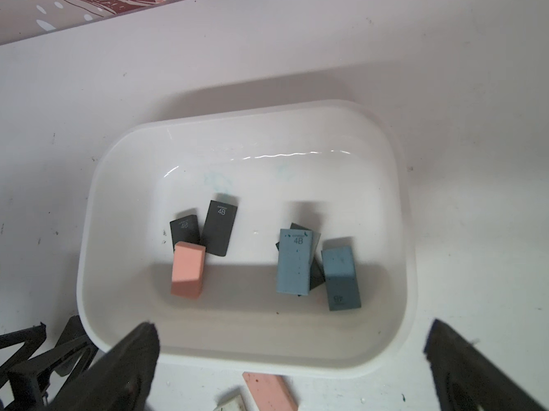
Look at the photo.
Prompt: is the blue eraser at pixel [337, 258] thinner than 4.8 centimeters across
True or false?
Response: true

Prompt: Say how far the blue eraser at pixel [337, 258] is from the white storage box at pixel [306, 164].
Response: ~8.2 centimeters

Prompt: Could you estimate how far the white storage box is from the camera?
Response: ~25.4 centimeters

